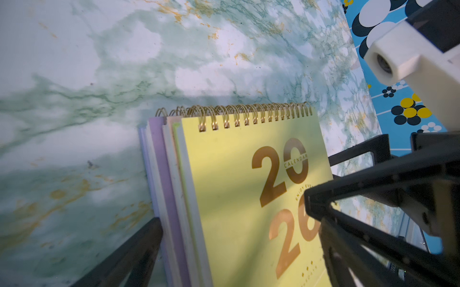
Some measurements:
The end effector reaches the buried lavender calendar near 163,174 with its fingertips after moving 2 inches left, 1 inch up and 1 inch forward.
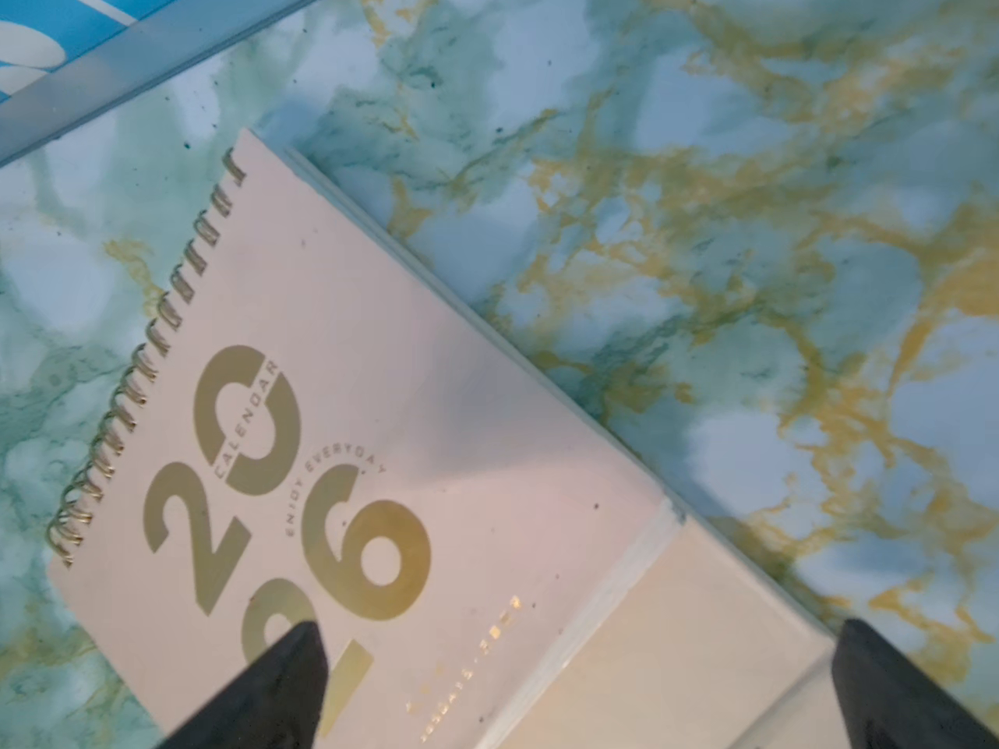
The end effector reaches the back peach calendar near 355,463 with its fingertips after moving 2 inches left, 0 inches up and 2 inches forward.
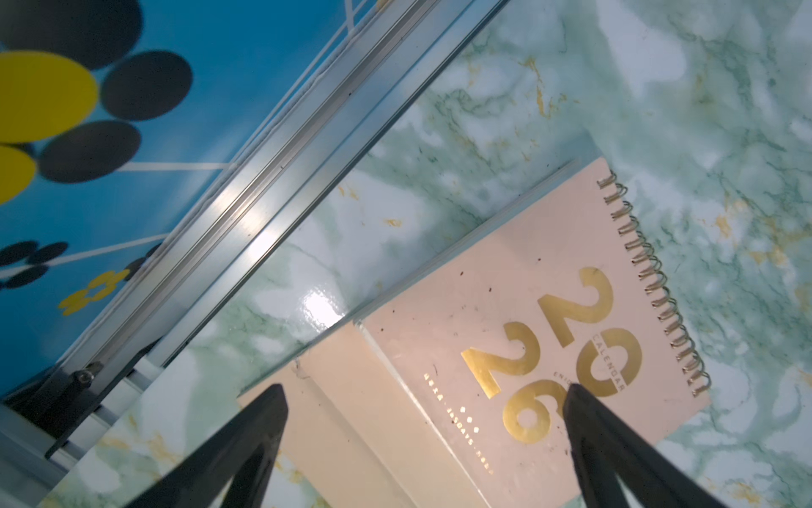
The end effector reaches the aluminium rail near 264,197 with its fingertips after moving 4 inches left, 1 inch up and 4 inches forward.
